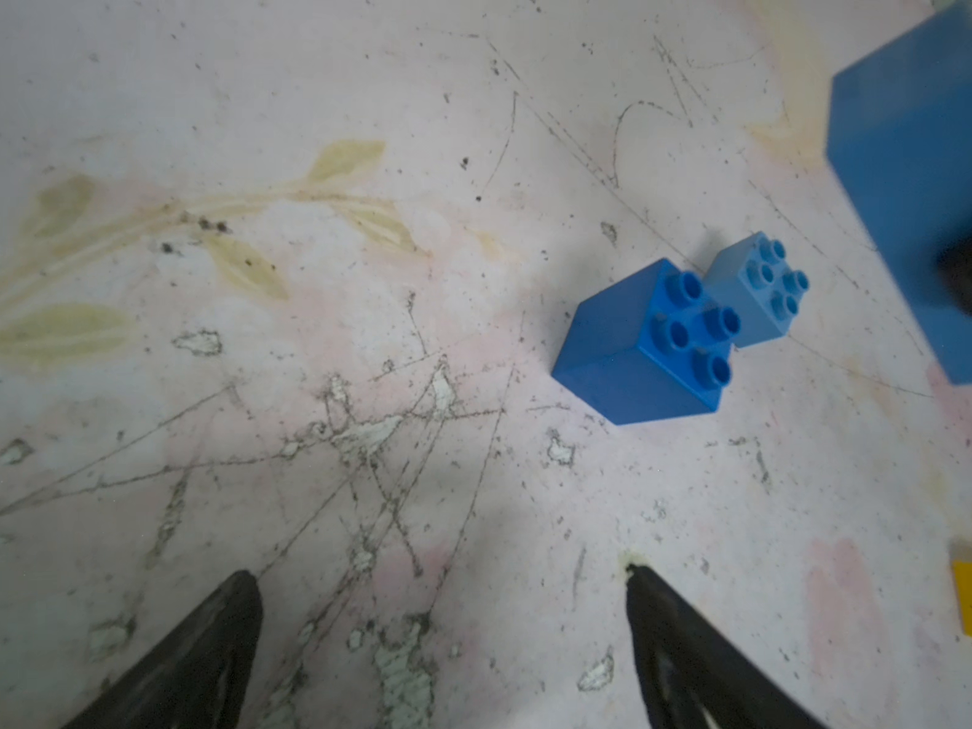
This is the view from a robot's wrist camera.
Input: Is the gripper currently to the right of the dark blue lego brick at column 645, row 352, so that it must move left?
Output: no
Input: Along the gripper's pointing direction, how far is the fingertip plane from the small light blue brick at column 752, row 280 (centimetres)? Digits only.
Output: 9.9
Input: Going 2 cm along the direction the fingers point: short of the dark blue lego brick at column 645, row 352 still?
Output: yes
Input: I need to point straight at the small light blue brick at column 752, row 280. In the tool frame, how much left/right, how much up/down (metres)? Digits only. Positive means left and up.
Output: [-0.124, 0.039]
